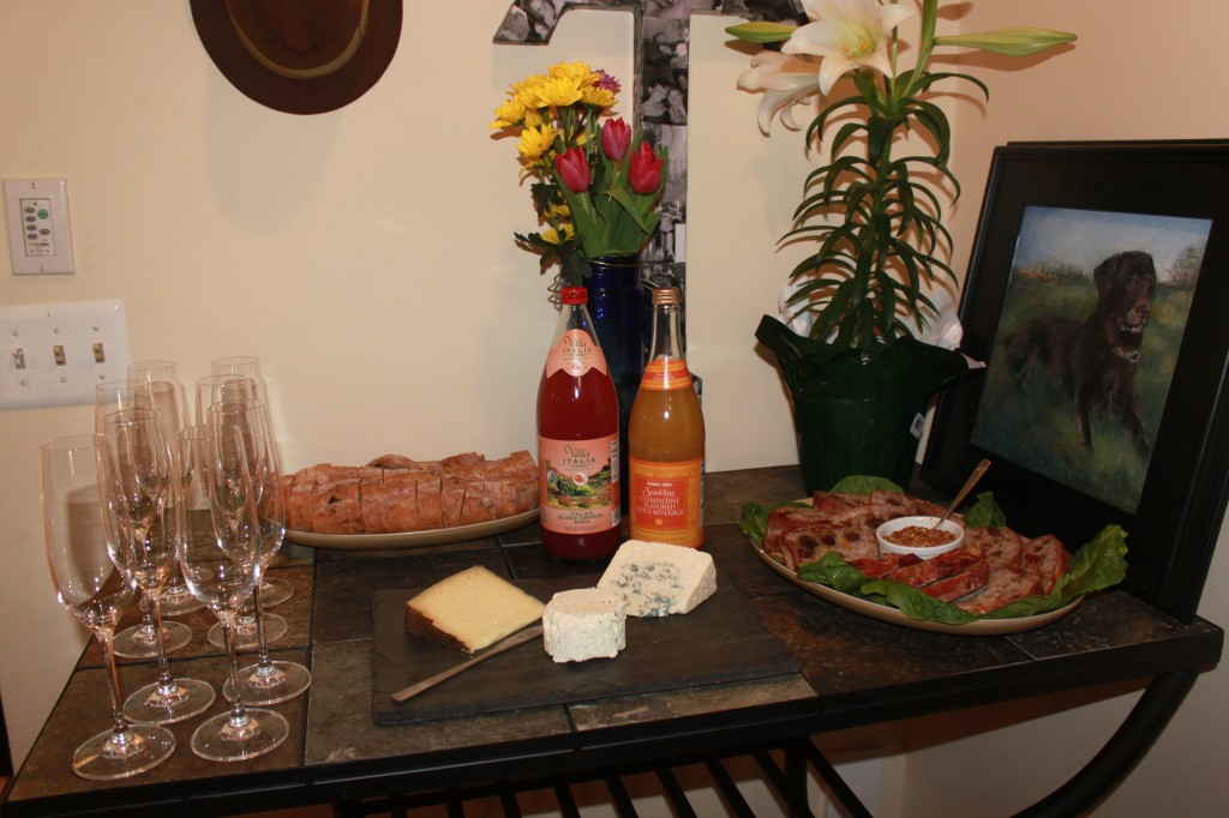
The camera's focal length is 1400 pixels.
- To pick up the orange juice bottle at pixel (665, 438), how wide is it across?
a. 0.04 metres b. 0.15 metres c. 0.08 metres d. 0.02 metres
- c
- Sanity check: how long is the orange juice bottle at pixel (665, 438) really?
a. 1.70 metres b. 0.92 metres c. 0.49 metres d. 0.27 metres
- d
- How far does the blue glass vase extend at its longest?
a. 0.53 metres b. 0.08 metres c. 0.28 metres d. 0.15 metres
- c
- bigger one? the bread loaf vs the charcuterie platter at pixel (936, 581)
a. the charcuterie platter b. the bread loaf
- a
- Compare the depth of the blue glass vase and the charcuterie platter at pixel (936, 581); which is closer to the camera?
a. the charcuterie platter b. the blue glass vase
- a
